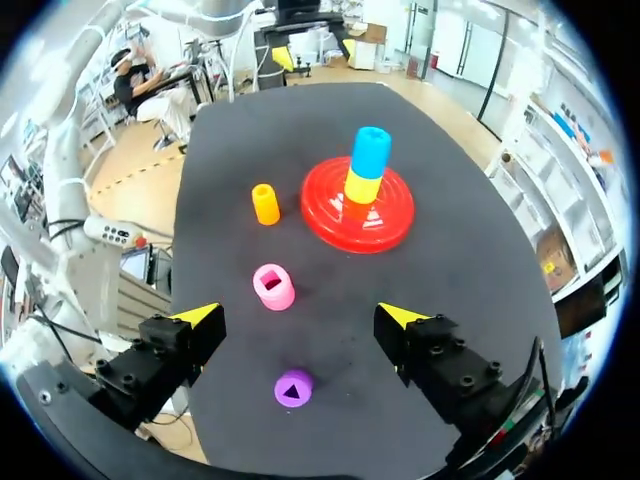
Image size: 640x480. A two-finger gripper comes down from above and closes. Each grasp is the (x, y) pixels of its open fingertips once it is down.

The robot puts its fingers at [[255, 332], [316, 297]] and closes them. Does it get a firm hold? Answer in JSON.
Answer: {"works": false, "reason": "slips"}

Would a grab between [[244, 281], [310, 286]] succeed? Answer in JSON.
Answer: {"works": true}

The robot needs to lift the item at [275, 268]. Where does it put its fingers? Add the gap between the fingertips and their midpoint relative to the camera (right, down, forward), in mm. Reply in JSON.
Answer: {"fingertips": [[253, 301], [298, 278]], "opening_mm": 56, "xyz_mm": [-34, 61, 221]}

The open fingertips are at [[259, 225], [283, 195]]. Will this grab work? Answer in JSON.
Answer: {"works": true}

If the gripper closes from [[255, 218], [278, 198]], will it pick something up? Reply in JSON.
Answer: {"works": true}

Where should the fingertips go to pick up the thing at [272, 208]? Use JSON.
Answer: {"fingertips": [[248, 212], [284, 202]]}

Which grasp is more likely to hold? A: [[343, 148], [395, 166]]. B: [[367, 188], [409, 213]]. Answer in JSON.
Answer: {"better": "A", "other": "slips"}

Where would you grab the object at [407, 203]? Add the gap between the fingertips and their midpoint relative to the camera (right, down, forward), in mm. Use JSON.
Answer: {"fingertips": [[343, 150], [395, 165]], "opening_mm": 65, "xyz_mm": [75, -92, 235]}

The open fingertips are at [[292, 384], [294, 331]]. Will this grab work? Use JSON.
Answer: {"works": false, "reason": "finger_hits_object"}

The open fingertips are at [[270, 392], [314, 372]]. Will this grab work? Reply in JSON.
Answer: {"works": true}

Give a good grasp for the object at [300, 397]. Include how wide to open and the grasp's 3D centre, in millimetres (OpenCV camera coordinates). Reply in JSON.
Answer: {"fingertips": [[269, 377], [320, 392]], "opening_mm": 53, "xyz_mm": [-12, 150, 169]}

